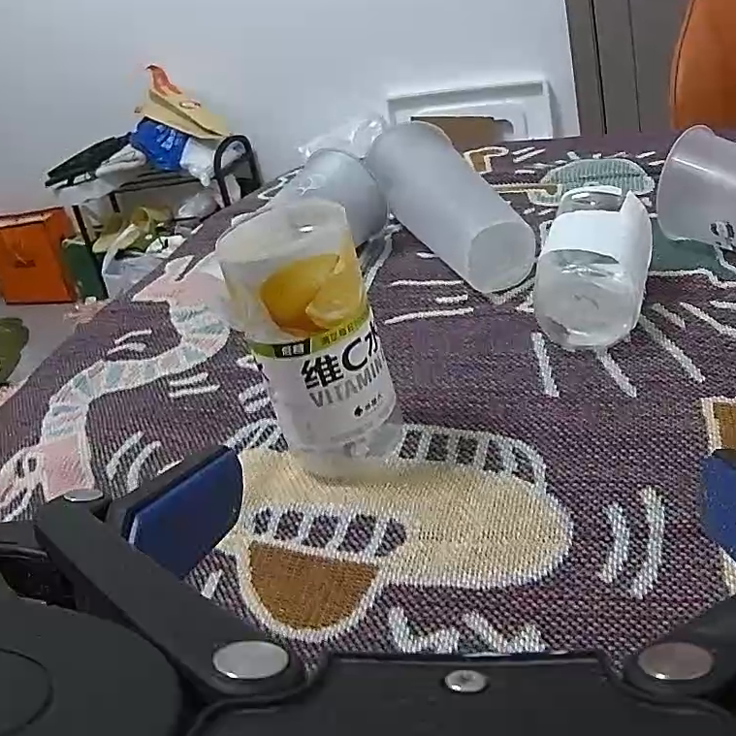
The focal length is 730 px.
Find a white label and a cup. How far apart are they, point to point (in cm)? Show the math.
White label: pixel (334, 389), depth ≈ 31.0 cm
Cup: pixel (435, 196), depth ≈ 50.8 cm
Difference in the image plane ≈ 11.2 cm
Depth difference = 50.8 - 31.0 = 19.8 cm
Total distance = √(difference in the image plane² + depth difference²) = √(11.2² + 19.8²) = 22.7 cm
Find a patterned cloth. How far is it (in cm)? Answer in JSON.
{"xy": [532, 511], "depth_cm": 30.1}
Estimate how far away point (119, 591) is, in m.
0.064
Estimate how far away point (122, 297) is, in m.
0.576
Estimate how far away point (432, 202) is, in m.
0.511
